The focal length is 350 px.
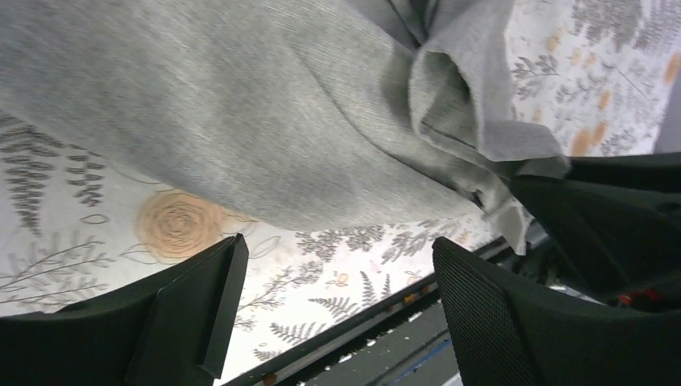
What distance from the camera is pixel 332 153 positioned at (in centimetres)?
19.5

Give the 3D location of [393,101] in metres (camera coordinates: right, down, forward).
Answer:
(0.030, -0.056, 0.203)

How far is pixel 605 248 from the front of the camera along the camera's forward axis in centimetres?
18.0

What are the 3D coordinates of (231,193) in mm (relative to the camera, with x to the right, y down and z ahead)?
(-55, -2, 173)

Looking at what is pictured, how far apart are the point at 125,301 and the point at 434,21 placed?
0.203m

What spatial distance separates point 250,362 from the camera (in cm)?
22.2

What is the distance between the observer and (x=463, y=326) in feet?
0.356

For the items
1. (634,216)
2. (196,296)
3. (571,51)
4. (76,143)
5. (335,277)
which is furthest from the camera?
(571,51)

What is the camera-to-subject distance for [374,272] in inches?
10.22

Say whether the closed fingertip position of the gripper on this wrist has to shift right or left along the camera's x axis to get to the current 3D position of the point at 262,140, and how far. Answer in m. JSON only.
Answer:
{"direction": "left", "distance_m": 0.038}

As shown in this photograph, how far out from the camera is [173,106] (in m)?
0.149

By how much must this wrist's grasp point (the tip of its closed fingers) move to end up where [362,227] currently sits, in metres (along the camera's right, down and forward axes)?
(0.016, 0.002, 0.089)

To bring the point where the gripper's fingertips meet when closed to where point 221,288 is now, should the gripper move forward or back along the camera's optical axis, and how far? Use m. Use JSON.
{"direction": "back", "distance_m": 0.033}

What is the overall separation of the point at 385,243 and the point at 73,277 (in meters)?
0.184

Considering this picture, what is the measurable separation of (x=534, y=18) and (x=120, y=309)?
1.062 ft

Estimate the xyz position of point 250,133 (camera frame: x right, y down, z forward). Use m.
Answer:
(-0.045, -0.031, 0.169)

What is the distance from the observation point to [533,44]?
0.278 meters

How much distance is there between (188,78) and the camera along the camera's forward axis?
0.494 ft

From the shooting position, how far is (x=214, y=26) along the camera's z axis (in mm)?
152

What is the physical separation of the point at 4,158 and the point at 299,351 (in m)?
0.198

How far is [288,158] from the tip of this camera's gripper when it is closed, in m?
0.057

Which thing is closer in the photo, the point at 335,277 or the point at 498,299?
the point at 498,299

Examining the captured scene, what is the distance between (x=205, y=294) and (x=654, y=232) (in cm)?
19.7

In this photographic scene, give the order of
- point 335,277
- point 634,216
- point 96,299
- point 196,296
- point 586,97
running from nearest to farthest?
1. point 96,299
2. point 196,296
3. point 634,216
4. point 335,277
5. point 586,97

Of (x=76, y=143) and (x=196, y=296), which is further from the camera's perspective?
(x=76, y=143)

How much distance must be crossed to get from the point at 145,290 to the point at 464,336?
0.093 m

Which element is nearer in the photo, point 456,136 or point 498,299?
point 498,299
